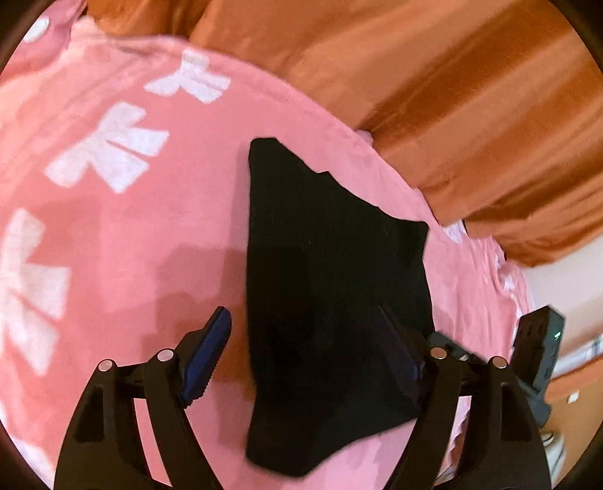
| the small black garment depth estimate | 0.18 m |
